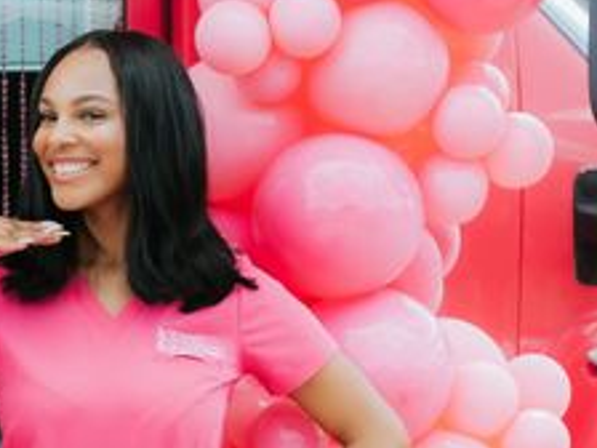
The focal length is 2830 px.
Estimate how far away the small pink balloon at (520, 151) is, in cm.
404.7
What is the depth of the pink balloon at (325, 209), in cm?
390.6
